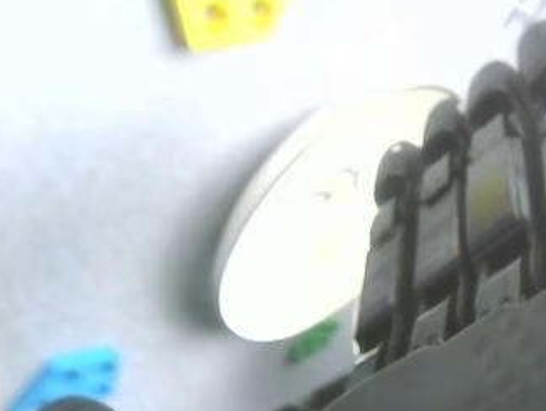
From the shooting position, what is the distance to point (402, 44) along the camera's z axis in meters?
0.290

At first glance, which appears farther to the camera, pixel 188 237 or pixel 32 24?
pixel 188 237

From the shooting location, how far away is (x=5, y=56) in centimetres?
18.2

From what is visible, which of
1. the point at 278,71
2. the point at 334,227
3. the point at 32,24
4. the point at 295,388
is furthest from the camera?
the point at 295,388

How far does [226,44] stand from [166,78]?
0.025 meters

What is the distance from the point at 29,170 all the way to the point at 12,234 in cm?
2.7

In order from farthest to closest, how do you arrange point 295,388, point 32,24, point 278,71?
point 295,388
point 278,71
point 32,24

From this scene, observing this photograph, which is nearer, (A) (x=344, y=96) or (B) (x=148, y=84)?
(B) (x=148, y=84)

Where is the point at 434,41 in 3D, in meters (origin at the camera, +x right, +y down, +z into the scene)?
(0.090, -0.093, 0.308)

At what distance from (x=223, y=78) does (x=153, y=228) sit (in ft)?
0.248

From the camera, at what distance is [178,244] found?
0.281m

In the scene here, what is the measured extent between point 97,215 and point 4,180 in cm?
4.1

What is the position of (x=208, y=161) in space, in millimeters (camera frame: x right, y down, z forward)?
(-27, -19, 258)

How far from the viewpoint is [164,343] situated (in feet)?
1.077

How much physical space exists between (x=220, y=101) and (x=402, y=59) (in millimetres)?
114

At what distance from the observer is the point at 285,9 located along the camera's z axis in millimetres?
232

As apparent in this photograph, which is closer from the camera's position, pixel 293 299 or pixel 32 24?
pixel 32 24

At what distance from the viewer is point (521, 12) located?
1.130 feet

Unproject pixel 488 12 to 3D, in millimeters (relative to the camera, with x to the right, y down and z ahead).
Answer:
(127, -116, 321)

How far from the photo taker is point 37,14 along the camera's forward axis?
180 mm

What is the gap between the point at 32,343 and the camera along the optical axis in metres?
0.260

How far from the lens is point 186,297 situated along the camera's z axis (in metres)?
0.315

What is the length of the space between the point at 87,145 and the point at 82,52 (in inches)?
1.37
